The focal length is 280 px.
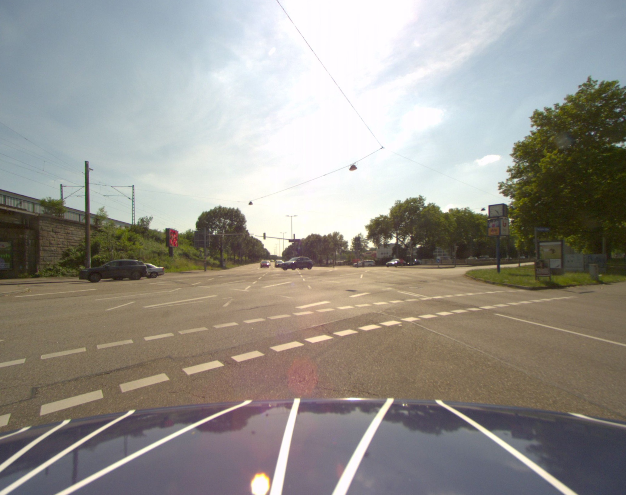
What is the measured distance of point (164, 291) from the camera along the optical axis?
13522 mm

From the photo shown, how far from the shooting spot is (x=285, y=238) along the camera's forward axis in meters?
49.5

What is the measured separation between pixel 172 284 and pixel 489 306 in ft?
54.6

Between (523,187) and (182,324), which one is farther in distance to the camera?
(523,187)

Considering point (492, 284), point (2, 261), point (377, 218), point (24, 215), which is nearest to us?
point (492, 284)

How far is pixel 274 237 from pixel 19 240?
31.6 metres

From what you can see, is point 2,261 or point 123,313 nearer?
point 123,313

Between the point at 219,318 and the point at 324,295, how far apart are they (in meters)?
5.16

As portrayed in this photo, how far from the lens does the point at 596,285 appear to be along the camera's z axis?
48.0 ft

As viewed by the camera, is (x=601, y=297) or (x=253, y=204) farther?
(x=253, y=204)

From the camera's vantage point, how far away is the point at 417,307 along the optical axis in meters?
9.20

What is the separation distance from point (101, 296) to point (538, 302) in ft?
57.9

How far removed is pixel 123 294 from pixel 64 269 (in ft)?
74.1

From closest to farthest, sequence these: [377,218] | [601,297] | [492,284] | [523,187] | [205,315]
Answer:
[205,315], [601,297], [492,284], [523,187], [377,218]

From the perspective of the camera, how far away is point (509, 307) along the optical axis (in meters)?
9.24

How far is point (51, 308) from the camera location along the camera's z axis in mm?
8848

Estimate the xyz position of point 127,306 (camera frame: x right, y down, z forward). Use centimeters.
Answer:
(-660, 209, 930)

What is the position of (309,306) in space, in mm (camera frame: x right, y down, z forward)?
(-133, 1942, 9016)

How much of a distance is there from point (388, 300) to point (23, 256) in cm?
3298

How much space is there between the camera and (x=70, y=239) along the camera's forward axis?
97.1ft

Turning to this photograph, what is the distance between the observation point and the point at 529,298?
1133cm

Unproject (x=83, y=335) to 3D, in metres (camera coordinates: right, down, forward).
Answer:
(-5.11, 1.96, 5.75)

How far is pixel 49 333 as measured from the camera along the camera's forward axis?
5.92m
